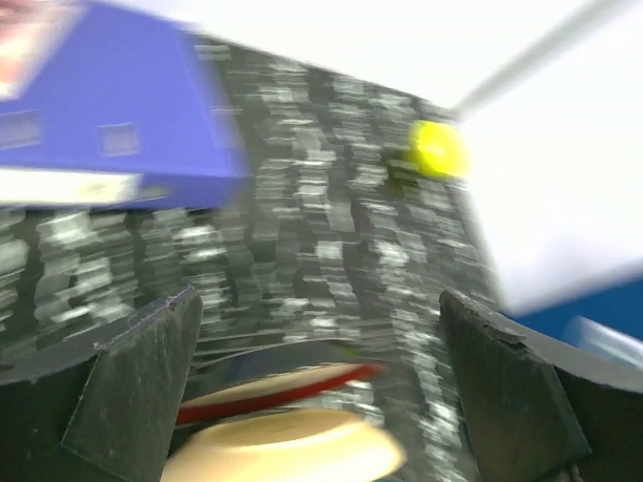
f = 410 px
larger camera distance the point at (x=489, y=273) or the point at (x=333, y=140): The point at (x=489, y=273).
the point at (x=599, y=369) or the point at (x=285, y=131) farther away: The point at (x=285, y=131).
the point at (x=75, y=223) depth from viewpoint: 413 millimetres.
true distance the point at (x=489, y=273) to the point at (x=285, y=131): 472 millimetres.
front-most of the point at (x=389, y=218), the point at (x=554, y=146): The point at (x=389, y=218).
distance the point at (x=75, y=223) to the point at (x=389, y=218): 447 millimetres.
